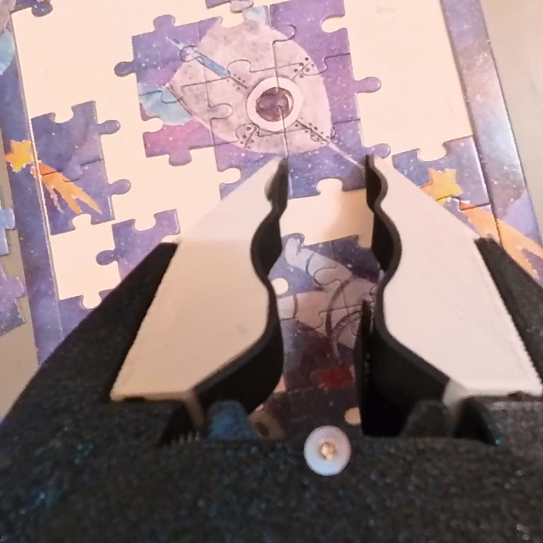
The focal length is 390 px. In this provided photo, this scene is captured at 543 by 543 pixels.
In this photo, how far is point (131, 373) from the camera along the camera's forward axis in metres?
0.07

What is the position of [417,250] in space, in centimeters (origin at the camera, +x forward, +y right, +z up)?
(8.7, 3.4, 0.5)

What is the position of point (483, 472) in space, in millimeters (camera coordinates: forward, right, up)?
(51, 27, -25)

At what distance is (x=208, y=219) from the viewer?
104mm

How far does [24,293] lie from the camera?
20.0 centimetres

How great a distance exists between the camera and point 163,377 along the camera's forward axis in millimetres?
72

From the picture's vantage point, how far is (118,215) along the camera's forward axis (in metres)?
0.18

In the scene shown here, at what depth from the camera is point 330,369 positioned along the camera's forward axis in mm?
162

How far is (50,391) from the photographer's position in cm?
7.3

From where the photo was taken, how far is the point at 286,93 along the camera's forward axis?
0.497 feet

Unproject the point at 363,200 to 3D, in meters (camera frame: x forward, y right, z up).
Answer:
(0.149, 0.037, 0.029)

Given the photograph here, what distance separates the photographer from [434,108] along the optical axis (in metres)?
0.14
